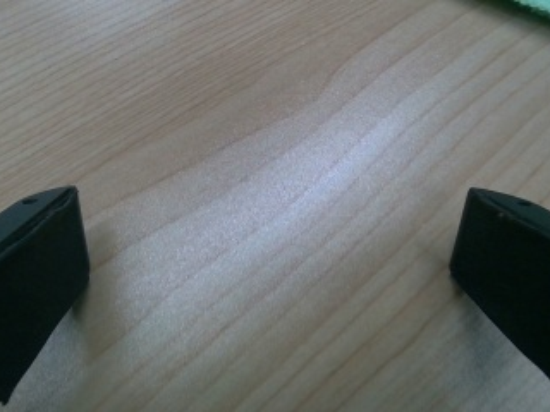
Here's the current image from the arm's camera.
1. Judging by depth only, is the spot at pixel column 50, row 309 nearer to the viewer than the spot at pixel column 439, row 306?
yes
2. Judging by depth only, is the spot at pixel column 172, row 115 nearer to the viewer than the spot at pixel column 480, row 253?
no
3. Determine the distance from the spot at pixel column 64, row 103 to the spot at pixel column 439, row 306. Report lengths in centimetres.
12.2
